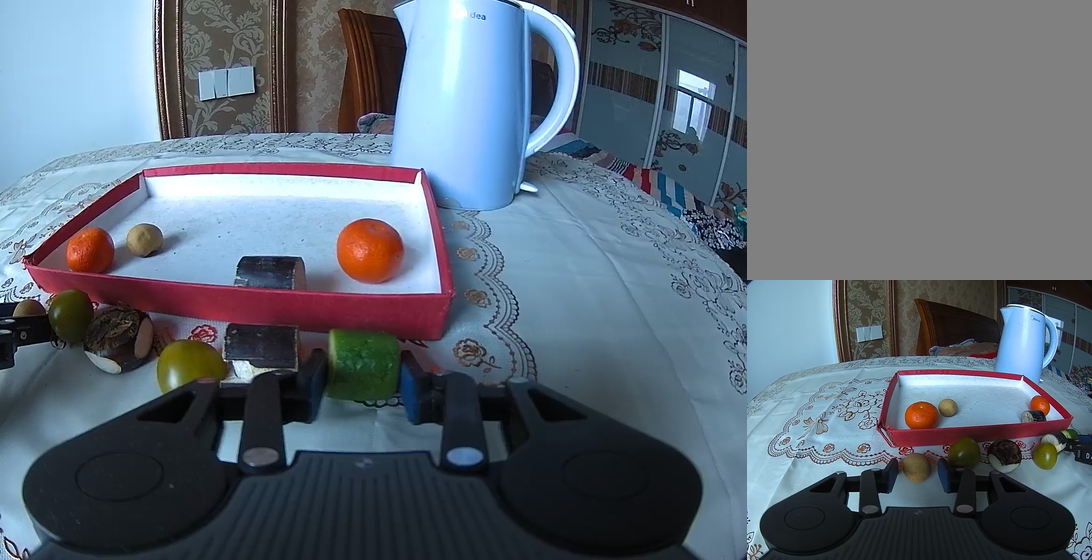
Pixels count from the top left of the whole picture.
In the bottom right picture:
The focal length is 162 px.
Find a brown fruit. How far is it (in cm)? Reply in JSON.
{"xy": [917, 467], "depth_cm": 14.1}
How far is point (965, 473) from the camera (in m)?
0.095
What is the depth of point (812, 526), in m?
0.042
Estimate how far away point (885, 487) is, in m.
0.099
